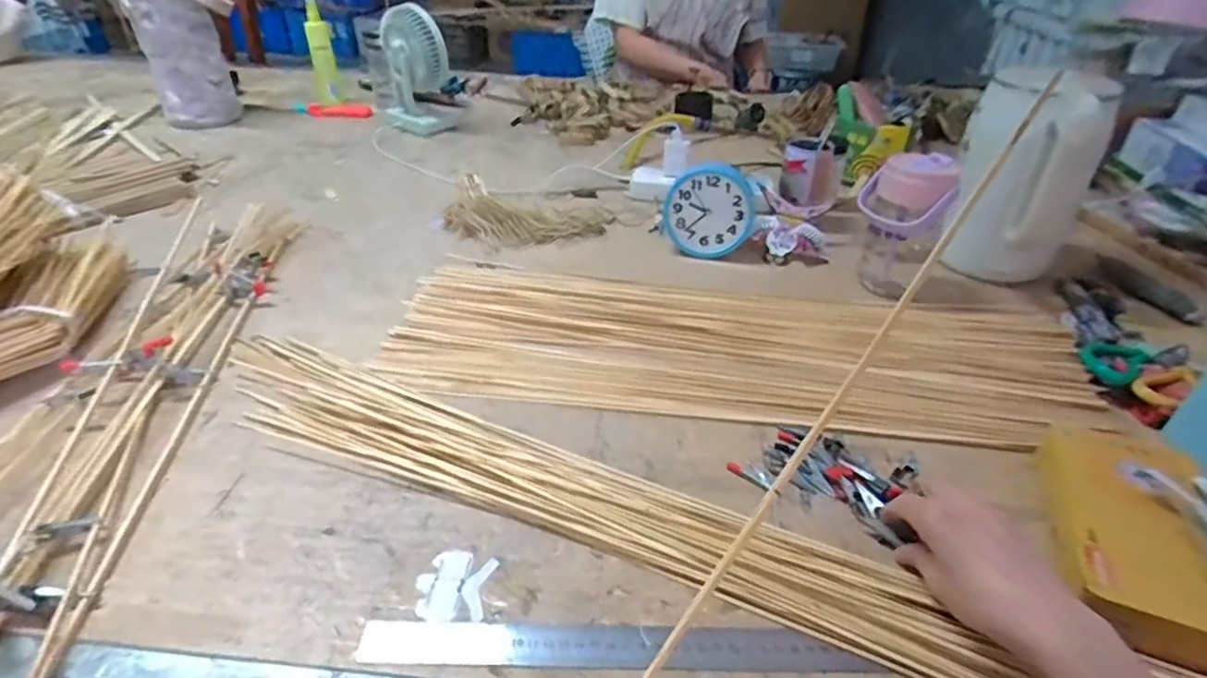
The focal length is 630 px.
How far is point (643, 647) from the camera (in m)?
0.406
